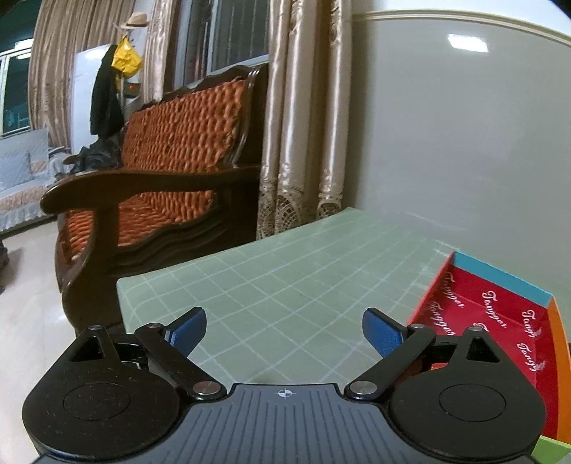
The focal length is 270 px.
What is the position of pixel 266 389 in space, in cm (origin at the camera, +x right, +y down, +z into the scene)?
(-0.5, 3.6, 6.1)

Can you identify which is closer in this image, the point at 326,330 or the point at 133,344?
the point at 133,344

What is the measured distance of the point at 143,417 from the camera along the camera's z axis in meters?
0.045

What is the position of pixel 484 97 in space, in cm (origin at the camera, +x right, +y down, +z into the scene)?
(41.5, -31.1, 37.6)

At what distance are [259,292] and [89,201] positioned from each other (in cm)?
40.7

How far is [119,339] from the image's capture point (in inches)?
3.21

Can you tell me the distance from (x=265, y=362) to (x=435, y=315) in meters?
0.195

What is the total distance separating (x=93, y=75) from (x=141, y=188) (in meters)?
2.534

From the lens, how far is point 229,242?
2.489 ft

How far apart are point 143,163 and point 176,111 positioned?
37.3 cm

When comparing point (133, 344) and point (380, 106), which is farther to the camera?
point (380, 106)

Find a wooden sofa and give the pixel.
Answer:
(171, 171)

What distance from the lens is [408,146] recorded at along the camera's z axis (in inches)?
21.36

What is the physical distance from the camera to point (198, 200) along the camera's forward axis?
0.790 meters

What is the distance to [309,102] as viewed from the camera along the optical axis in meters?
0.558

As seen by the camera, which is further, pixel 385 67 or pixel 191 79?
pixel 191 79

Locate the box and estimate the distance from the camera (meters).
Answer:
(500, 282), 0.255 meters

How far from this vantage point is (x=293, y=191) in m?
0.624

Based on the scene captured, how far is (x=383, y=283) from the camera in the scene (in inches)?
12.80
